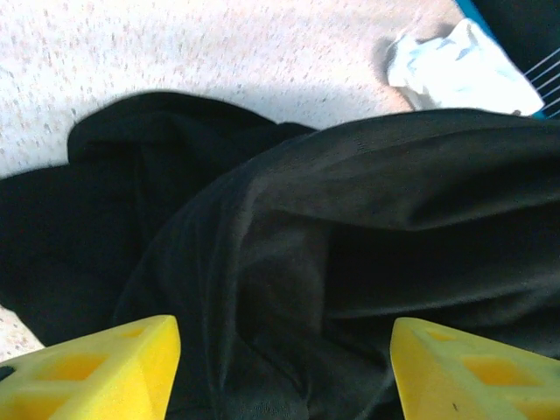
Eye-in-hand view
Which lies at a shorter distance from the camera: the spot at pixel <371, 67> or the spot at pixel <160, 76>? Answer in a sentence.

The spot at pixel <160, 76> is in front.

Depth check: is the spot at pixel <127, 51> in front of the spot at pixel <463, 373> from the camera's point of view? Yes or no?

No.

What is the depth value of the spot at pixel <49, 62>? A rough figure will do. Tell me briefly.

About 32 cm from the camera.

